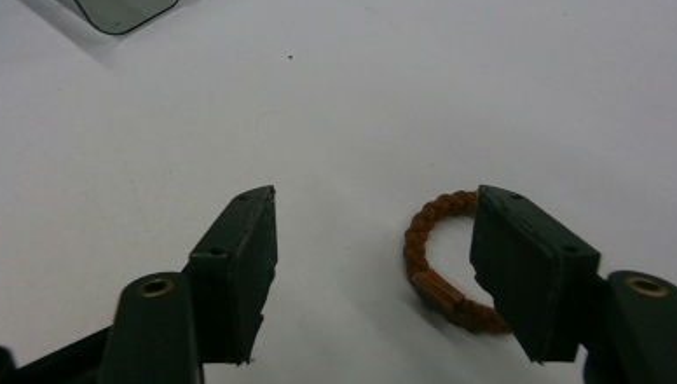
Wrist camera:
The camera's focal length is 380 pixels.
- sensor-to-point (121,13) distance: 8.2 inches
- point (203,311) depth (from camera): 2.7 inches
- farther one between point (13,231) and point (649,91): Point (649,91)
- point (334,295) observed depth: 5.1 inches
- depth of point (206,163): 6.4 inches
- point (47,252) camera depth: 5.7 inches
